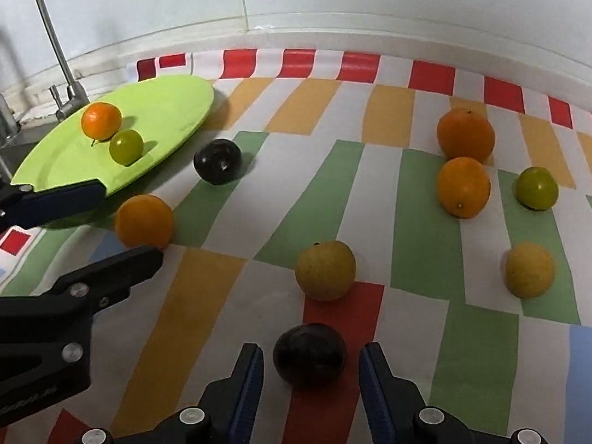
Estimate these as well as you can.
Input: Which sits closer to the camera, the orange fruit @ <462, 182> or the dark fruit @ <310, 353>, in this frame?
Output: The dark fruit
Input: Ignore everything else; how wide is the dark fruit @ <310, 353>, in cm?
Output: 2.7 centimetres
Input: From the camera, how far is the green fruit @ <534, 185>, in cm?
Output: 17.0 centimetres
